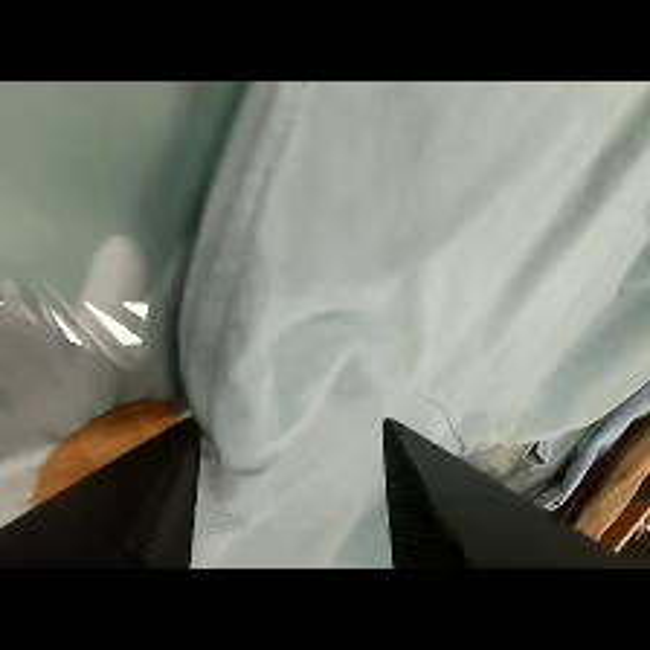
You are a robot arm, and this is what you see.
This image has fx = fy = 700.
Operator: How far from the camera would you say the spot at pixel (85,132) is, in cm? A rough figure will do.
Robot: Maybe 12 cm.
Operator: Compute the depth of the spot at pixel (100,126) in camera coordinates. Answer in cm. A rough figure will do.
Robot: Maybe 12 cm.
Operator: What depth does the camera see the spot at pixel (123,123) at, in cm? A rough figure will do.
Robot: Its depth is about 12 cm.
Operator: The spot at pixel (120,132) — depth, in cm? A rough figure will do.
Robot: It's 12 cm away.
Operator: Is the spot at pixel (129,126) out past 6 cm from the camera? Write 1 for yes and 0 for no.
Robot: 1
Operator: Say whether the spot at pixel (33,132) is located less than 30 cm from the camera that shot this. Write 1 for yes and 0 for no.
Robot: 1
